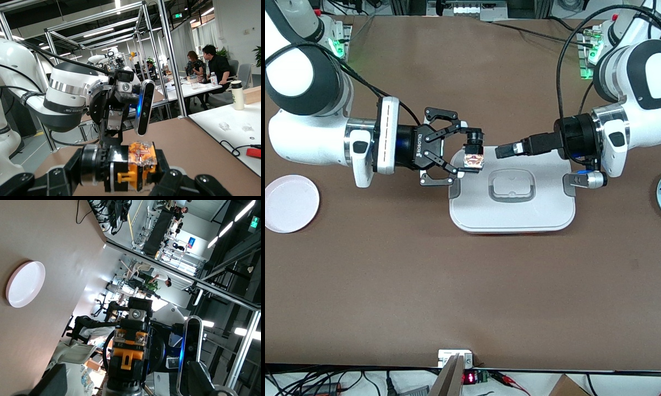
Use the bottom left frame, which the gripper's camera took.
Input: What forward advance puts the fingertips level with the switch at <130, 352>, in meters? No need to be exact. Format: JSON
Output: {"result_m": 0.11}
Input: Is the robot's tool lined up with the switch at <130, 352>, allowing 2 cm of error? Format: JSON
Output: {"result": false}
